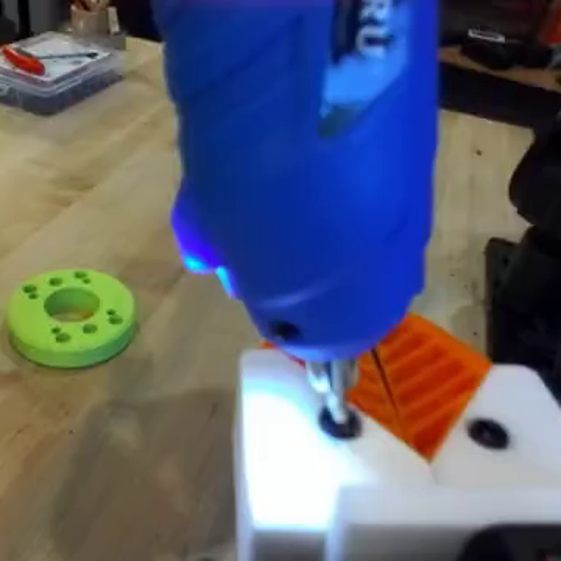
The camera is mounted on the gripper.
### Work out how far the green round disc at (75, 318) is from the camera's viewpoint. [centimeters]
41 centimeters.

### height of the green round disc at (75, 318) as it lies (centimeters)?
2 centimeters.

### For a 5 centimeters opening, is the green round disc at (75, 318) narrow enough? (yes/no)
No.

